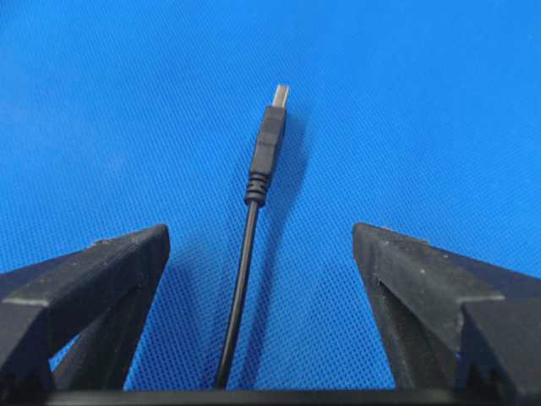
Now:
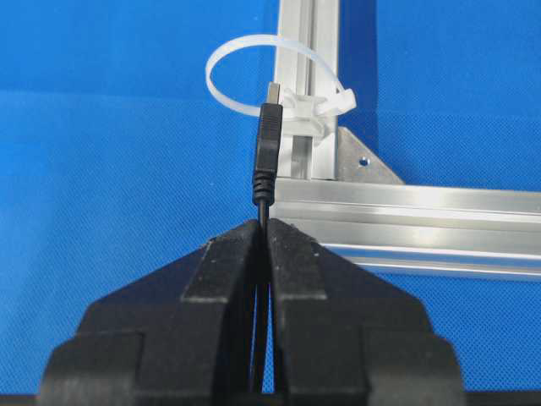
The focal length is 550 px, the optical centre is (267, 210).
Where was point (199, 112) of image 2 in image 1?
out of view
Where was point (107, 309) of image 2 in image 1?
on the gripper
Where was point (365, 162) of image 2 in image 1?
out of view
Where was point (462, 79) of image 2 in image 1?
out of view
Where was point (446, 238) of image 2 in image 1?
out of view
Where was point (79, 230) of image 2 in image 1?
out of view
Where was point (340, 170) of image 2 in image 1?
out of view
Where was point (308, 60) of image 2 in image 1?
out of view
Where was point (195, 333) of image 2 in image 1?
on the gripper
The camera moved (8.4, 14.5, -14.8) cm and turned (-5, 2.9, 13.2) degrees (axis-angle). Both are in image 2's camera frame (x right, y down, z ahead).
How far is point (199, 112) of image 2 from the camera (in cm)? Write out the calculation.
Match in image 1: out of view, so can't triangulate
Depth by eye ≈ 27.4 cm
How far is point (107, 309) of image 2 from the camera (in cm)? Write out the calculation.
Match in image 1: it moves with the camera, so can't triangulate
Depth by eye ≈ 7.8 cm
